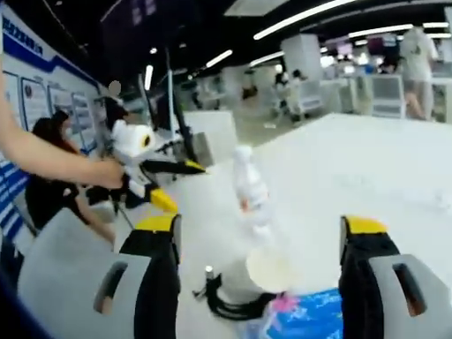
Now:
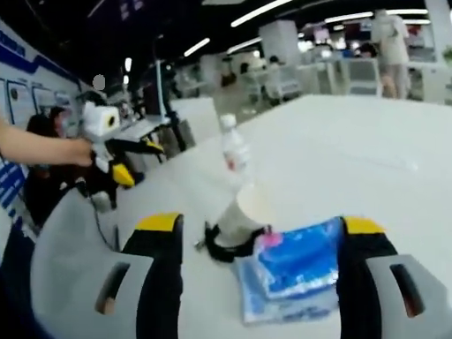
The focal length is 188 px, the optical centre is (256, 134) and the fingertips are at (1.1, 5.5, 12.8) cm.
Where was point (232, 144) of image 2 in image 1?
[247, 182]
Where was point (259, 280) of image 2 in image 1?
out of view
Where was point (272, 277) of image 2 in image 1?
out of view
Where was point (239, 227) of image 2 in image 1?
[247, 289]
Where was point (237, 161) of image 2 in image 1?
[250, 202]
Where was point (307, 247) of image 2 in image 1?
[326, 322]
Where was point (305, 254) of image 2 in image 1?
[322, 329]
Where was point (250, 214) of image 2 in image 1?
[259, 283]
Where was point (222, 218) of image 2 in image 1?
[228, 272]
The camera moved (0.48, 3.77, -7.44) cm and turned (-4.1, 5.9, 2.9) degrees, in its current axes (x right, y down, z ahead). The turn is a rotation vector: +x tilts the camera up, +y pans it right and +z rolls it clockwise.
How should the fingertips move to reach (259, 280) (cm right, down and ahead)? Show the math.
Same point in image 1: out of view, so can't triangulate
Depth by eye ≈ 18.4 cm
Right of the camera ≈ 0.4 cm
Down from the camera ≈ 18.3 cm
From the fingertips = (right, down, depth) − fingertips = (0.4, 18.3, 18.4) − (1.1, 5.5, 12.8) = (-0.7, 12.8, 5.6) cm
Would the fingertips close on that exact spot? no
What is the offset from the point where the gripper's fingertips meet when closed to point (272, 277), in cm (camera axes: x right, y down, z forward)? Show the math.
Same point in image 1: out of view, so can't triangulate
Depth by eye ≈ 18.3 cm
Right of the camera ≈ 1.9 cm
Down from the camera ≈ 17.8 cm
From the fingertips = (right, down, depth) − fingertips = (1.9, 17.8, 18.3) − (1.1, 5.5, 12.8) = (0.8, 12.3, 5.5) cm
Would the fingertips close on that exact spot? no
